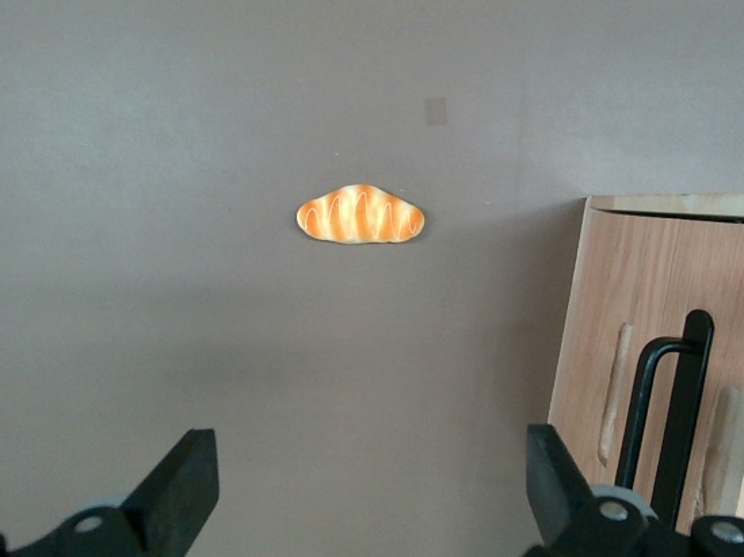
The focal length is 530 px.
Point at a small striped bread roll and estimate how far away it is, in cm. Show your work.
Position in the image: (361, 216)
Edges: (297, 214), (423, 214)
Apparent span = 423 − 297 = 126 px
Actual span ≈ 13.4 cm
Depth = focal length × actual span / apparent span = 530 × 13.4 / 126 = 56.4 cm
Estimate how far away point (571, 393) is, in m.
0.55
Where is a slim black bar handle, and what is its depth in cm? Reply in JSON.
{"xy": [683, 411], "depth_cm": 33.4}
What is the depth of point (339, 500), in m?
0.61
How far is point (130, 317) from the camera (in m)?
0.59
